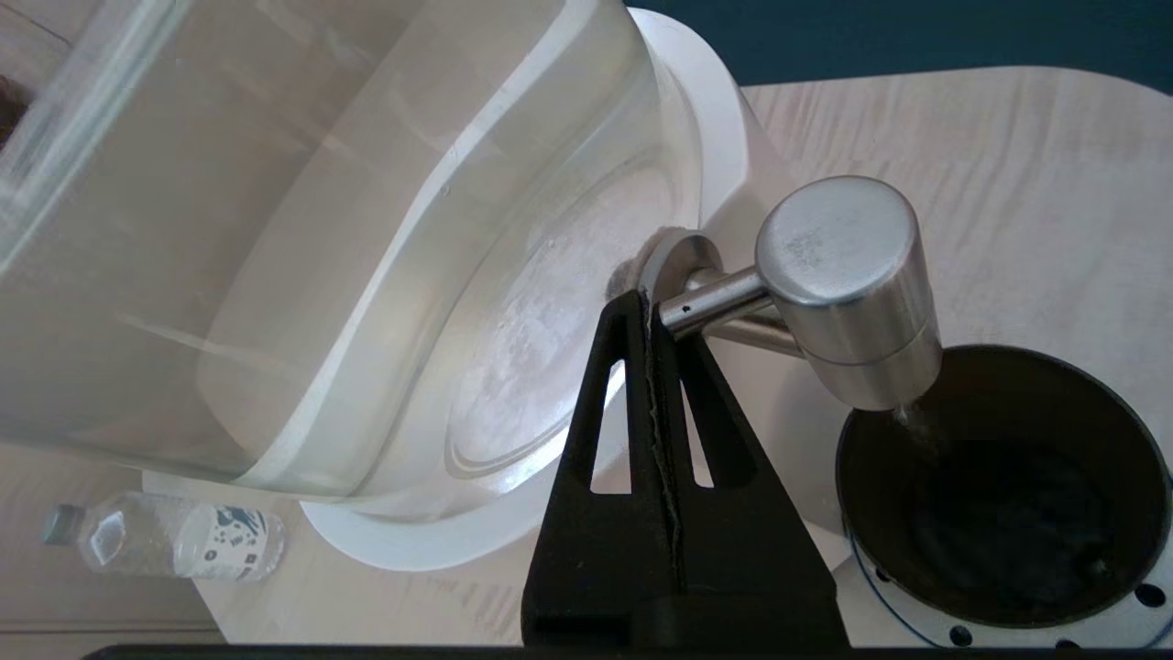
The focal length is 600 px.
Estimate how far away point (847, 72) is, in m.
0.447
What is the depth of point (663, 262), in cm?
12.6
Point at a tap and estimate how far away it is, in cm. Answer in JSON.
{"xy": [849, 274], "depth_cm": 8.8}
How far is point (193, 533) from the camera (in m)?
0.560
